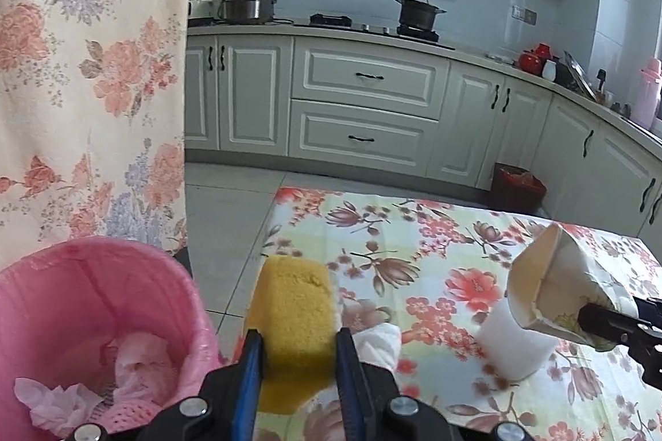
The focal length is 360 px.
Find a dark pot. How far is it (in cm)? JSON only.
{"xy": [417, 14], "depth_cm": 143.6}
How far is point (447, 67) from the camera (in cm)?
139.3
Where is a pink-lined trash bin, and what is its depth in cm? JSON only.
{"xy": [47, 317], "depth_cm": 30.2}
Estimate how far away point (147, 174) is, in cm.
54.5
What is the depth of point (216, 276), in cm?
127.5
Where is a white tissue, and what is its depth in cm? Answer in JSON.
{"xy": [57, 411], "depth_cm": 28.3}
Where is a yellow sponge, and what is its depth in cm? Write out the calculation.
Location: (293, 310)
Edges: (262, 335), (335, 335)
Apparent size = 335 - 262 = 73 px
Physical size ~ 2.5 cm
Distance from the camera = focal length * physical size / apparent size = 360 * 2.5 / 73 = 12.3 cm
